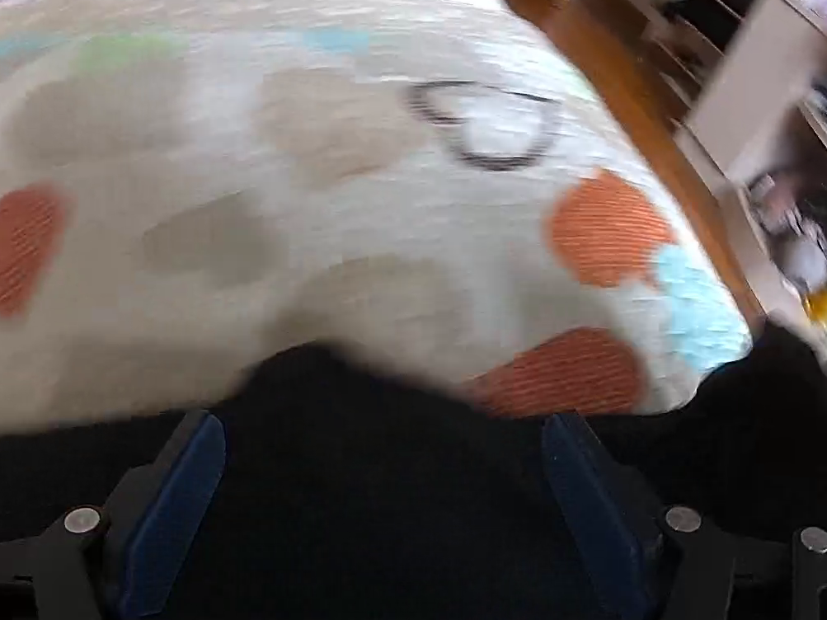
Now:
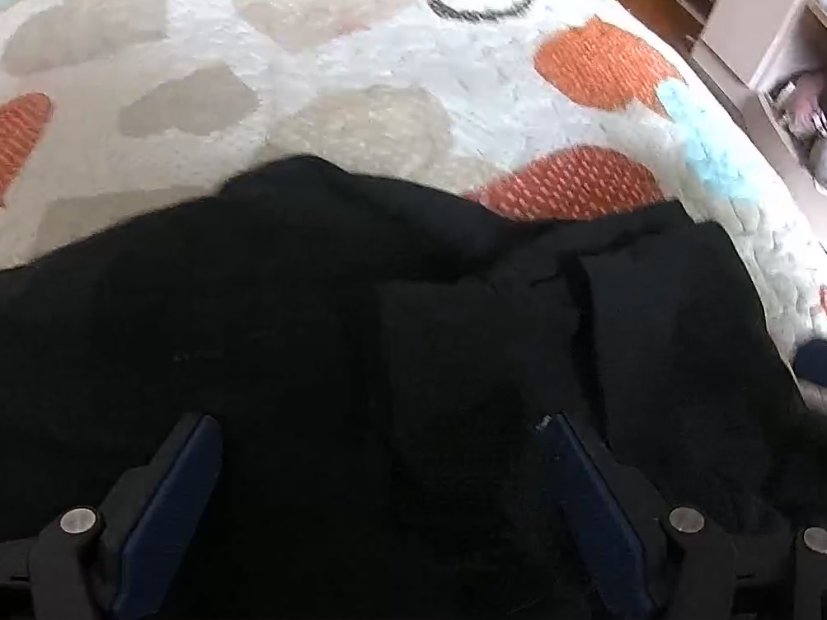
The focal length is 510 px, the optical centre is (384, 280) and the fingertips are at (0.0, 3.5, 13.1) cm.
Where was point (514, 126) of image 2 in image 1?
[519, 304]
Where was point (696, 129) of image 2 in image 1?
[683, 299]
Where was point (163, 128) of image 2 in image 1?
[182, 267]
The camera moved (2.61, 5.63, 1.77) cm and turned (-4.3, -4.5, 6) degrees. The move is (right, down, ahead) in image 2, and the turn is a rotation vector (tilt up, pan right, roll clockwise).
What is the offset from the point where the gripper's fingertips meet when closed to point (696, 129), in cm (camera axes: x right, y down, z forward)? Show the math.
Same point in image 1: (683, 299)
Lens distortion: too large to triangulate
Depth ≈ 23.9 cm
Right of the camera ≈ 17.6 cm
Down from the camera ≈ -8.6 cm
Offset = (right, down, depth) - fingertips = (17.6, -8.6, 23.9) - (0.0, 3.5, 13.1) = (17.6, -12.1, 10.8) cm
If I closed now, would that point be between the fingertips? no
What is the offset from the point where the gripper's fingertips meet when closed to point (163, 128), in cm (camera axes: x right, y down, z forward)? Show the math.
Same point in image 1: (182, 267)
Lens distortion: too large to triangulate
Depth ≈ 21.4 cm
Right of the camera ≈ -10.3 cm
Down from the camera ≈ -7.1 cm
Offset = (right, down, depth) - fingertips = (-10.3, -7.1, 21.4) - (0.0, 3.5, 13.1) = (-10.3, -10.6, 8.3) cm
If I closed now, would that point be between the fingertips? no
